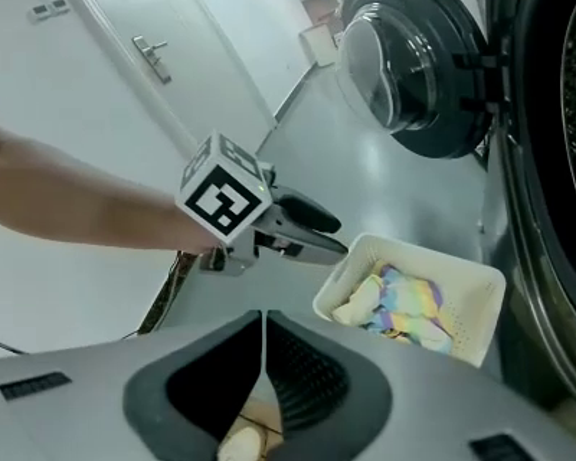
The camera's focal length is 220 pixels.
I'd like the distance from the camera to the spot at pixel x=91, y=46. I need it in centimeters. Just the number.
59.7
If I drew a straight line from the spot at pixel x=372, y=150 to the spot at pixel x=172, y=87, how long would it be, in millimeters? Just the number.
1250
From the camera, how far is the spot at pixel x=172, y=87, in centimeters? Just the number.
104.3
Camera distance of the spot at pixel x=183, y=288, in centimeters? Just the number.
103.4
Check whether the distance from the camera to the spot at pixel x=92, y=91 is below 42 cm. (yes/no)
No.
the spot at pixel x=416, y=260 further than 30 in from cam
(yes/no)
No.
